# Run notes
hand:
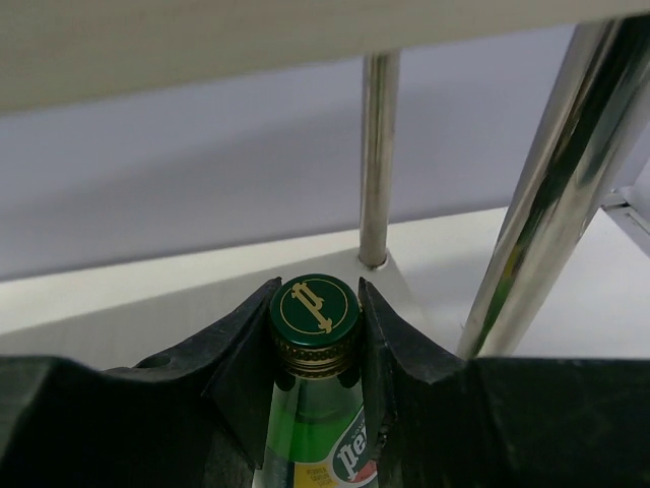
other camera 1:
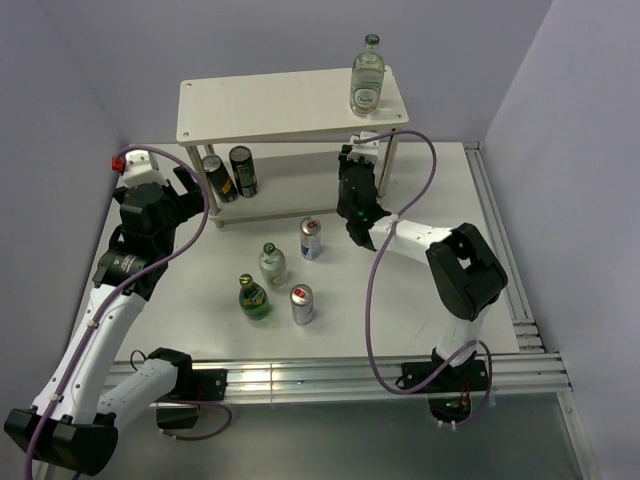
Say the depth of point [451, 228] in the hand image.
Somewhere near 494 mm.
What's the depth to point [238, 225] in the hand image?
Looks like 462 mm.
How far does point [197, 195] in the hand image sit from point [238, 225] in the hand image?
That's roughly 59 mm.
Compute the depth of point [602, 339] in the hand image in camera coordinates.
It's about 384 mm away.
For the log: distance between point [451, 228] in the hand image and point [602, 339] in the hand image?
Best guess: 195 mm.
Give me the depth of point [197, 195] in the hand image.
It's 424 mm away.
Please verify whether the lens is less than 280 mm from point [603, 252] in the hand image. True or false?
False.
